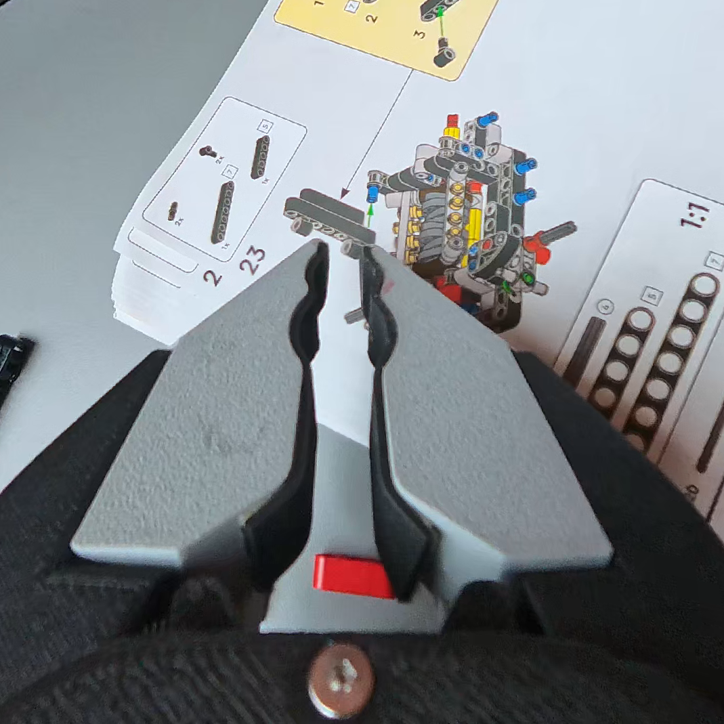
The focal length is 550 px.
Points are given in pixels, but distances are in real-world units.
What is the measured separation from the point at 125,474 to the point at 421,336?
2.10 inches

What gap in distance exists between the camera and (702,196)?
0.511 ft

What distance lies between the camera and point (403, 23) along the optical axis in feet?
0.585

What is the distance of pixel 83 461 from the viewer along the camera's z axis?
3.01 inches

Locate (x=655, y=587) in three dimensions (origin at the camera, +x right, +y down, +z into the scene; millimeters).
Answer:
(33, 25, 65)

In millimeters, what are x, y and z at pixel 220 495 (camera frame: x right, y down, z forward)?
(-18, 17, 73)

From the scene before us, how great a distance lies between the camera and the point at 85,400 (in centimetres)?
17.7

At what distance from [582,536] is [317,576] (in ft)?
0.317

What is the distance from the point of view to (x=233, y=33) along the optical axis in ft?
0.631

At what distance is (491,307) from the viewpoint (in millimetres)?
162

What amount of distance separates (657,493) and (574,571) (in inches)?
0.70

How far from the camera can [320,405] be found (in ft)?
0.545

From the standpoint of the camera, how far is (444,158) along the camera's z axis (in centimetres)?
17.1

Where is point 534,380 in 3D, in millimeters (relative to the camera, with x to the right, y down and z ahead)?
(28, 2, 91)

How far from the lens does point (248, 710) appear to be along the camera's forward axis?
52 millimetres
